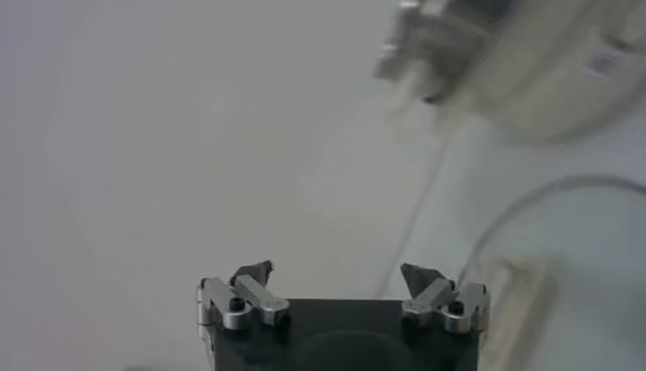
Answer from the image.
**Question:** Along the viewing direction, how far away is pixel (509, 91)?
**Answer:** 0.332 m

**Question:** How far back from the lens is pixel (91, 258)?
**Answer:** 0.736 m

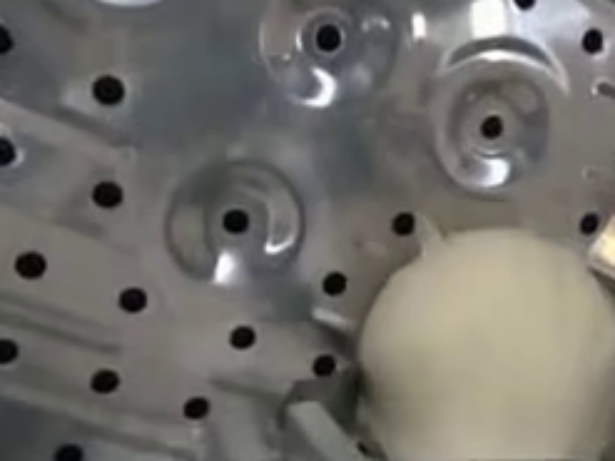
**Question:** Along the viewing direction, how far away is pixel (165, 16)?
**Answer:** 0.193 m

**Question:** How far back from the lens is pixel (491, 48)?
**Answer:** 0.207 m

